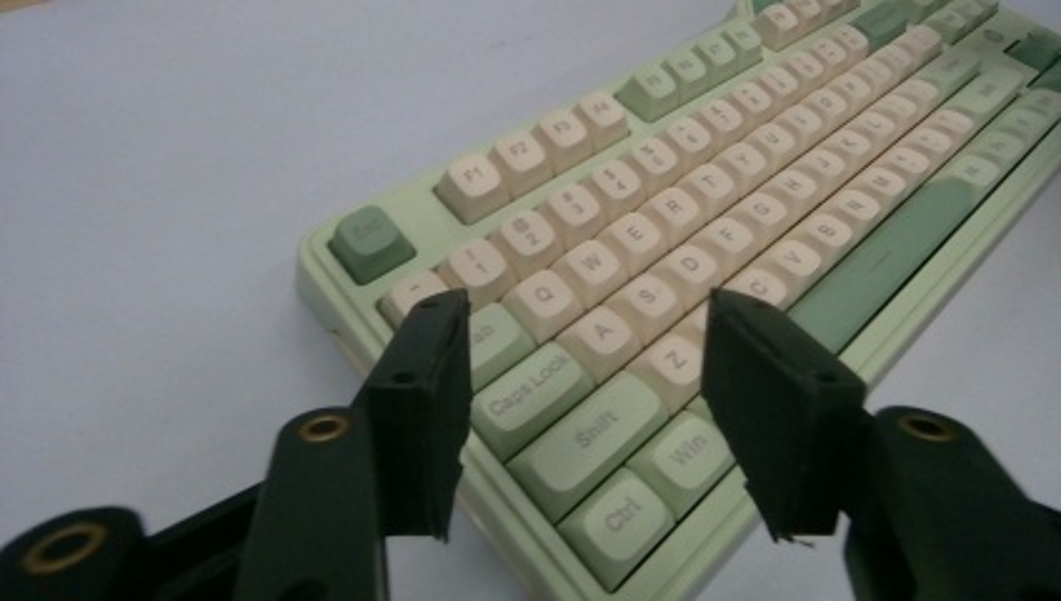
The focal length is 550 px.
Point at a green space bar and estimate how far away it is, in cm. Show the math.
Location: (844, 299)
Endpoints: (869, 238), (908, 277)
Apparent size = √((908 - 869)² + (277 - 238)²) = 55 px
Real size ≈ 1.7 cm
Distance from the camera = focal length · real size / apparent size = 550 · 1.7 / 55 = 17.0 cm
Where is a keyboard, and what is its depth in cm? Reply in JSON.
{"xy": [804, 166], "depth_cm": 19.6}
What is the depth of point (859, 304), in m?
0.163
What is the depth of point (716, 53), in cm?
22.1
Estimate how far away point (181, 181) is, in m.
0.218
